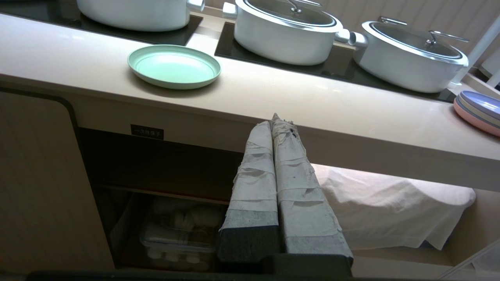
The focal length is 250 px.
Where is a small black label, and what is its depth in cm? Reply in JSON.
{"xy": [147, 132], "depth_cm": 54.0}
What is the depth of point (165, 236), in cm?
97.2
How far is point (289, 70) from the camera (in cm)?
74.4
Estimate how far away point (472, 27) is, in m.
1.078
